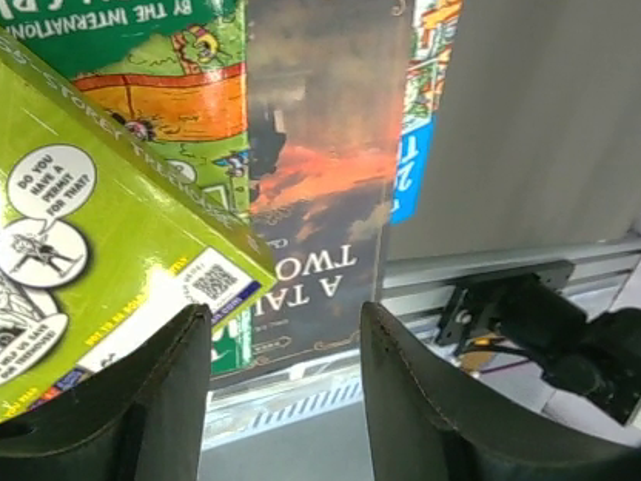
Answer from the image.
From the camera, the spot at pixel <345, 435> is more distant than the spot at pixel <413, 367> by 43.2 cm.
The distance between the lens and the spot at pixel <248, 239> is 21.8 cm.
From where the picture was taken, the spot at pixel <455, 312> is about 52.1 cm away.
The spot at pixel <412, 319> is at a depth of 50.2 cm.
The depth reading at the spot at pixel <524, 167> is 47.8 cm.
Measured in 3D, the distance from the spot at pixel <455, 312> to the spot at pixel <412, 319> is 4.4 cm.
